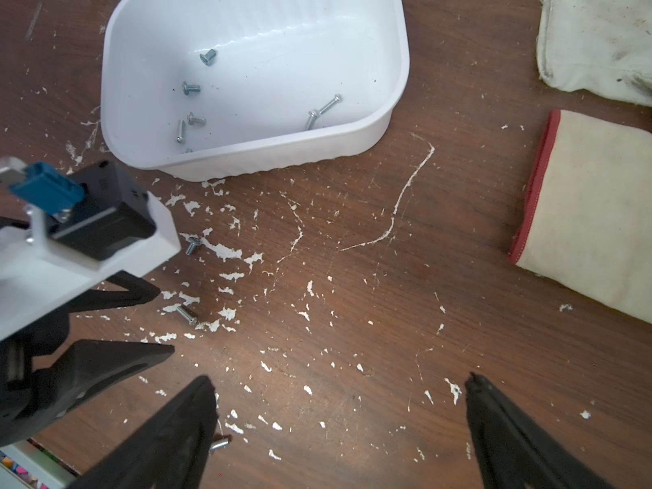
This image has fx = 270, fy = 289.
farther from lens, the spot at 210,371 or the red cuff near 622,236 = spot at 210,371
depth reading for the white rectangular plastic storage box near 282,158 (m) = 0.23
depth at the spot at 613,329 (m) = 0.20
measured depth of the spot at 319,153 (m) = 0.23
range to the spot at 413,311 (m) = 0.23
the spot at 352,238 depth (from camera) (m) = 0.24
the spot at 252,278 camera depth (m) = 0.25
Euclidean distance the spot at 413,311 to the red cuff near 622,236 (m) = 0.16
